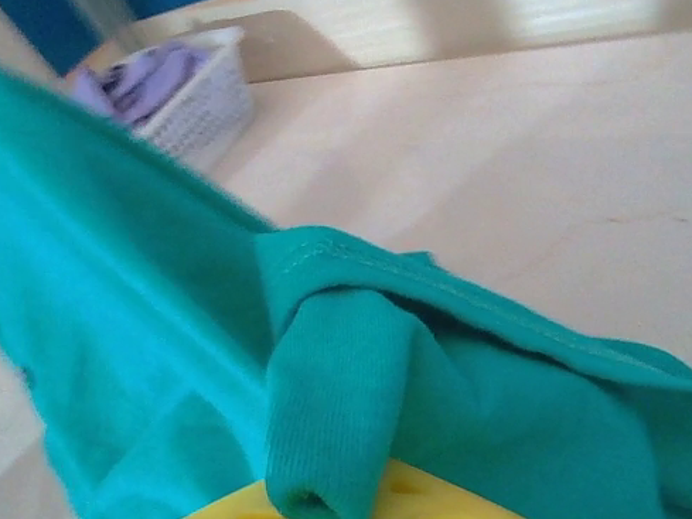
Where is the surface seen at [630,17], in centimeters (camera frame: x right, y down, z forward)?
(26.0, -22.1, 51.2)

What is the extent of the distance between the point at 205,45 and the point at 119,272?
64.8 centimetres

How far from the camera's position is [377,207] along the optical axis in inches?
19.65

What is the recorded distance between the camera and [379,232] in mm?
474

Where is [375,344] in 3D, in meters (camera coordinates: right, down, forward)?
(0.005, 0.013, 0.086)

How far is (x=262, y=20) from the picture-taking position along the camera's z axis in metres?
0.733

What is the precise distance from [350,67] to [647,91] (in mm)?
376

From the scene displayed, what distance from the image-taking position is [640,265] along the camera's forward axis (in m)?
0.344

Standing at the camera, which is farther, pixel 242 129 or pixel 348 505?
pixel 242 129

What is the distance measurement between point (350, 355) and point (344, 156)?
513mm

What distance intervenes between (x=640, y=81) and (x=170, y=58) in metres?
0.526

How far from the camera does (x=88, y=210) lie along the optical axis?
14.5cm

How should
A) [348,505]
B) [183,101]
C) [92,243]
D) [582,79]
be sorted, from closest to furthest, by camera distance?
1. [348,505]
2. [92,243]
3. [582,79]
4. [183,101]

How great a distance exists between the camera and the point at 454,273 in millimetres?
405

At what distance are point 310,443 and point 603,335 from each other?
299 millimetres

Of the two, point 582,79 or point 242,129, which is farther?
point 242,129

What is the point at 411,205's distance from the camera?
48.1 cm

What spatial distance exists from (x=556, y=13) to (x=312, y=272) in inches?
21.41

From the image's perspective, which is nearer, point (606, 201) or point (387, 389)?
point (387, 389)

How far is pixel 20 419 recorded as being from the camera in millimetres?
514

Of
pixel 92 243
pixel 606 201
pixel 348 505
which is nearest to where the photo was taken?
pixel 348 505

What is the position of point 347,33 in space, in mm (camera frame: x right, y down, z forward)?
(2, -272, 682)

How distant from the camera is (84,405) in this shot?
15.9cm
